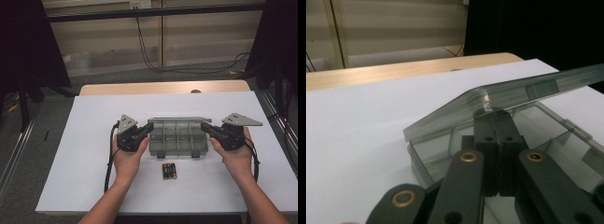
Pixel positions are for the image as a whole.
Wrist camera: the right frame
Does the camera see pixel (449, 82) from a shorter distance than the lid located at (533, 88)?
no
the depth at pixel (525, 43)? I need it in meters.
Close to 1.142 meters.
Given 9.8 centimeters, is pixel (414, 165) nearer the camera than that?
no
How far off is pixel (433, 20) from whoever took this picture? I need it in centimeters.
Somewhere near 161.6 centimeters.
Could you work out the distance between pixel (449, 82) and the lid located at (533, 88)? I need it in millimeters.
approx 292 millimeters
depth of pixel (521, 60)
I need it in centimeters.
59.8 centimeters, roughly.
